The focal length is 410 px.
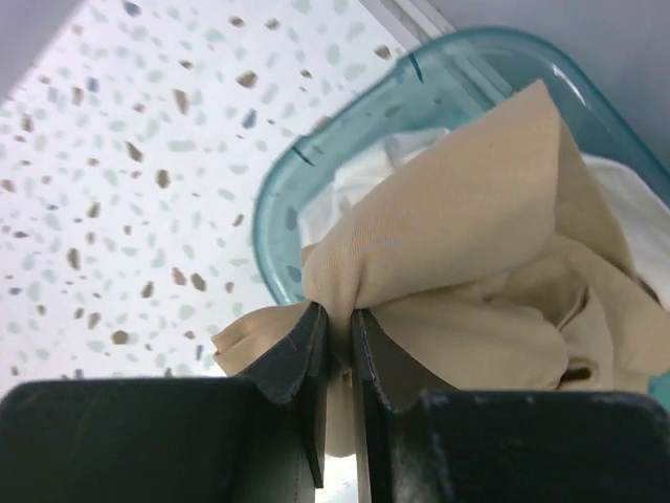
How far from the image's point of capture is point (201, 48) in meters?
0.405

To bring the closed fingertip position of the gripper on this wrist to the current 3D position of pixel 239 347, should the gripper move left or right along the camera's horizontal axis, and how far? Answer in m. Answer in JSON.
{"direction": "left", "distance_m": 0.037}

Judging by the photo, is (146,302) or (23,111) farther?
(23,111)

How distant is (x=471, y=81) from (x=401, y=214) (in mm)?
223

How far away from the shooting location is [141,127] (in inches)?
16.65

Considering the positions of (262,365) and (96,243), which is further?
(96,243)

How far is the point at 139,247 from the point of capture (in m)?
0.426

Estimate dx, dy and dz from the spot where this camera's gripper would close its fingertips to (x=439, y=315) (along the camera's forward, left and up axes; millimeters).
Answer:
(2, -37, -3)

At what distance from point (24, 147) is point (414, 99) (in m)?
0.438

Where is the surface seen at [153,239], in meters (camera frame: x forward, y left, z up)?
(0.422, 0.195, 0.019)

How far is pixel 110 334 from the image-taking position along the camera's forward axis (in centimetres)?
43.7

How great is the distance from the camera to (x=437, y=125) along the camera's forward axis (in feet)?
1.132

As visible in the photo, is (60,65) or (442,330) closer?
(442,330)

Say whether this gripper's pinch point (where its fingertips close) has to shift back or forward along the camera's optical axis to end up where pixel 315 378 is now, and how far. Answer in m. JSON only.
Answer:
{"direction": "back", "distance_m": 0.071}

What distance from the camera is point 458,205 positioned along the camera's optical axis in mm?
138

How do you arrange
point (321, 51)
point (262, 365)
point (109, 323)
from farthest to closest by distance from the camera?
point (109, 323)
point (321, 51)
point (262, 365)

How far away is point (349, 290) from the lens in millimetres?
128

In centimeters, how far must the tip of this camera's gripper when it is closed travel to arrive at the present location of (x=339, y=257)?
2.7

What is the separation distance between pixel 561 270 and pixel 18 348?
558mm

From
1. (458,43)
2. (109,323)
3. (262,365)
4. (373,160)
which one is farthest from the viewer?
(109,323)

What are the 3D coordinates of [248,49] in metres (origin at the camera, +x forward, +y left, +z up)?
(0.393, 0.091, 0.200)

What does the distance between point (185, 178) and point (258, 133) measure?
0.088 metres

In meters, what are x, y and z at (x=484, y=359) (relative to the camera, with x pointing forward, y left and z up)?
(0.153, -0.053, -0.038)

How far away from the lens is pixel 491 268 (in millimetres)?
149

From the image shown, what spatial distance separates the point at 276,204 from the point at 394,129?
11.2cm

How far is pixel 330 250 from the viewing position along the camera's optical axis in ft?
0.432

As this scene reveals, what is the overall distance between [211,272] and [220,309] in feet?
0.122
